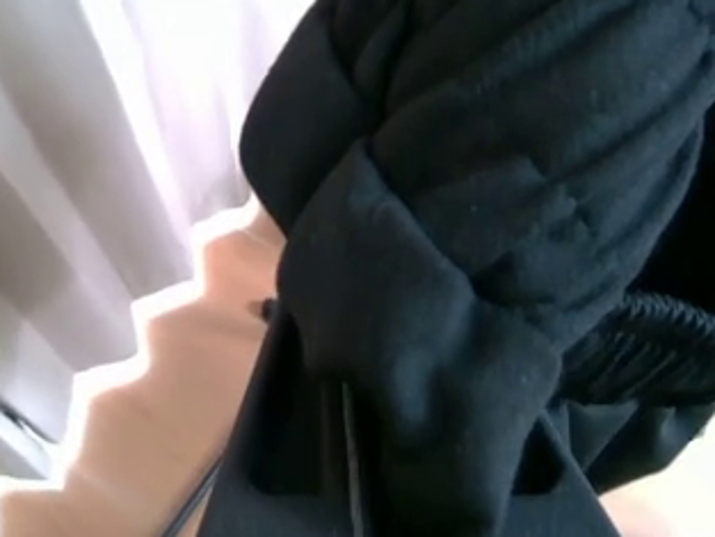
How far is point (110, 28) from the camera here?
1049 mm

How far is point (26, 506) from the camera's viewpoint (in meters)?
1.304

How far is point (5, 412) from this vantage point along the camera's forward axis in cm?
116.6

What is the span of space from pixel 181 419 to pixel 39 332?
1.011 feet

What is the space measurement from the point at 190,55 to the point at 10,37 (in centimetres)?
37.2

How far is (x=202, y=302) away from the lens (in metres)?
1.524

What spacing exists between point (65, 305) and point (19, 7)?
51.6 cm

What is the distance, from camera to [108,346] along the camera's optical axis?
1396 millimetres

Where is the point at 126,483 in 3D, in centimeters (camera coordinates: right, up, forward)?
(-42.3, -39.3, 132.5)

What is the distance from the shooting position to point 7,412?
1170 mm

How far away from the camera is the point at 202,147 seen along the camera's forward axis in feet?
4.660

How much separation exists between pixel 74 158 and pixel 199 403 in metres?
0.524

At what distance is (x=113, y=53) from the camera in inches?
42.30

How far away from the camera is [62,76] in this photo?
100.8 centimetres

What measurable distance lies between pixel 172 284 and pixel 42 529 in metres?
0.530

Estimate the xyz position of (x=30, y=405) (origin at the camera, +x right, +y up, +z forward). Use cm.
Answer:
(-55.6, -23.3, 122.7)

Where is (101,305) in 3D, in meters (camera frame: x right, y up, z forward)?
(-0.458, -0.066, 1.310)

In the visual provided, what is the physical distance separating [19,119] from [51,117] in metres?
0.048
